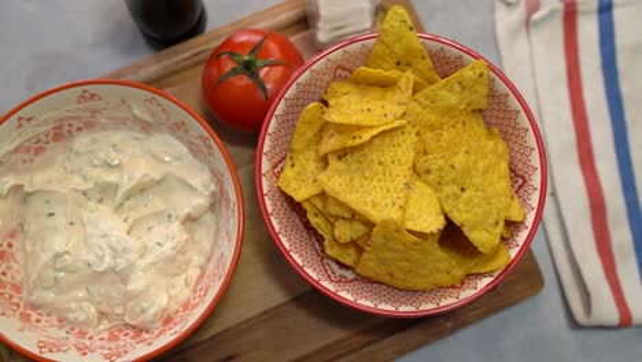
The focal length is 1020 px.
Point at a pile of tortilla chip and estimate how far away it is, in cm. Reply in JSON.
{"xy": [405, 169], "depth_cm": 58.0}
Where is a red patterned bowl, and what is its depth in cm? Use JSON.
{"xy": [307, 240], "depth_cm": 61.1}
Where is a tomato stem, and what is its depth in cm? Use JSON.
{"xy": [248, 66], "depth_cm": 61.4}
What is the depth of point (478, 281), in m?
0.595
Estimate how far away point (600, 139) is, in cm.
68.9
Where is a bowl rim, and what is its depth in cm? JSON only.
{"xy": [358, 305], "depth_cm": 59.4}
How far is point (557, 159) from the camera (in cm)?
68.2
